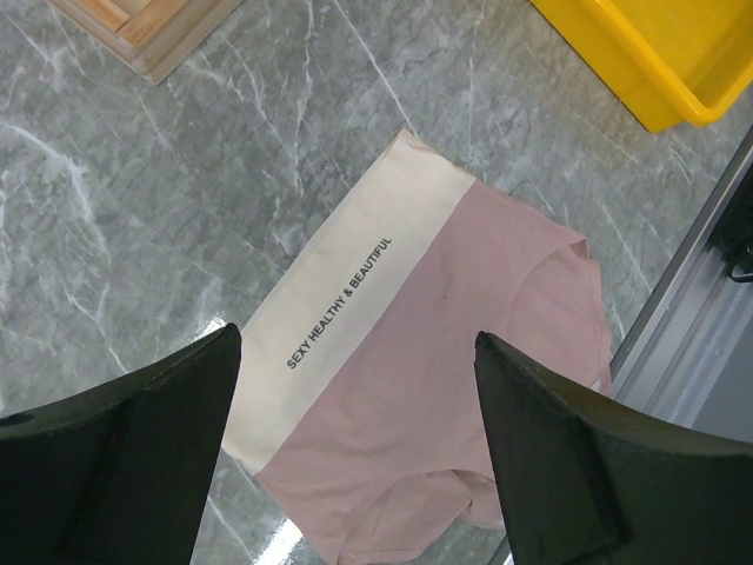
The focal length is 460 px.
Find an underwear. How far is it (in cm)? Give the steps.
Position in the image: (354, 423)
Endpoints: (294, 521), (541, 214)
Apparent size = sqrt((541 - 294)^2 + (521 - 214)^2) = 394 px
Actual size: about 31.3 cm
Depth = focal length * actual size / apparent size = 460 * 31.3 / 394 = 36.5 cm
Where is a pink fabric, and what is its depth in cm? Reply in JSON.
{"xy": [385, 462], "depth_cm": 36.1}
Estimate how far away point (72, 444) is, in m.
0.069
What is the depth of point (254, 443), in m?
0.341
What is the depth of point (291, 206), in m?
0.367
